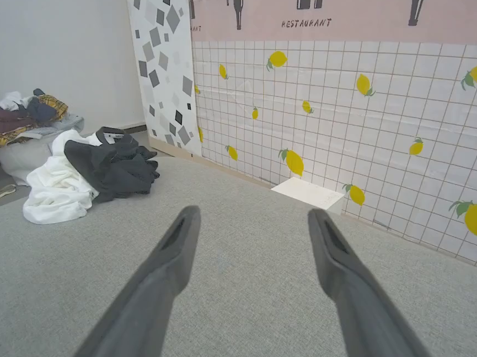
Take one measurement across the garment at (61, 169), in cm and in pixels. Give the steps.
Physical size ≈ 15.1 cm
Endpoints: (60, 222), (62, 132)
Size in the image = sqrt((62 - 60)^2 + (222 - 132)^2) = 90 px
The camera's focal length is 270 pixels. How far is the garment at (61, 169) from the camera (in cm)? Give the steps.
Depth = focal length * physical size / size in the image = 270 * 15.1 / 90 = 45.3 cm
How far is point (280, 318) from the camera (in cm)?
25.6
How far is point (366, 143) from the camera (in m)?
0.798
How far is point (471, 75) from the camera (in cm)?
58.4
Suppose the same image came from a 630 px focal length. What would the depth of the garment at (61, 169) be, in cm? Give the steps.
Depth = focal length * physical size / size in the image = 630 * 15.1 / 90 = 105.7 cm
